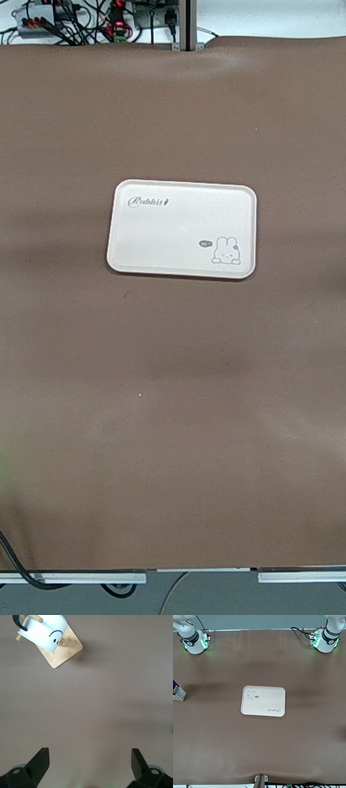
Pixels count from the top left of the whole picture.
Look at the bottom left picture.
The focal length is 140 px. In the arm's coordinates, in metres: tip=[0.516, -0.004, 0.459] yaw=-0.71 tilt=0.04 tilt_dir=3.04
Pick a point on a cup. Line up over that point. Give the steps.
Cup: at (45, 631)
Where the gripper would land: (100, 705)
Offset right in the image ~ -0.115 m
Offset up in the image ~ 0.210 m
Image right, in the arm's axes = (cos(yaw), sin(yaw)) = (cos(-0.71), sin(-0.71)) = (0.758, -0.652)
Image up, in the arm's axes = (-sin(yaw), cos(yaw)) = (0.652, 0.758)
Move = offset right * image right + offset up * image up = -0.115 * (0.758, -0.652) + 0.210 * (0.652, 0.758) = (0.050, 0.234) m
New position = tip + move = (0.516, -0.004) + (0.050, 0.234) = (0.566, 0.230) m
Length of the move = sqrt(0.050**2 + 0.234**2) = 0.239 m
Lined up before moving (within 0.02 m)? 0.239 >= 0.02, so no
